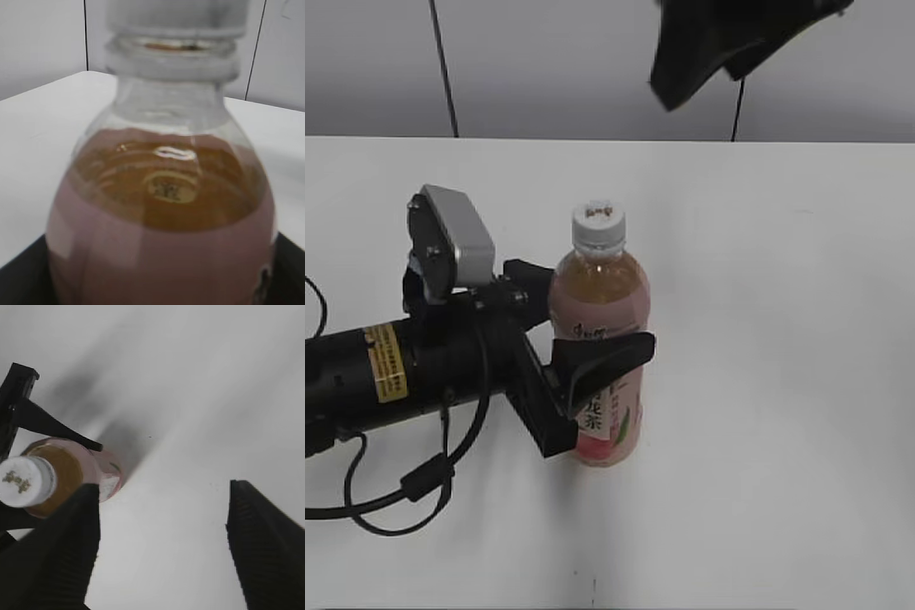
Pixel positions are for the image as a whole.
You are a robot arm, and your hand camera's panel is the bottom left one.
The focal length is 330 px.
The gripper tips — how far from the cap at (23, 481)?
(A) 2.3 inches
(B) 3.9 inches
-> B
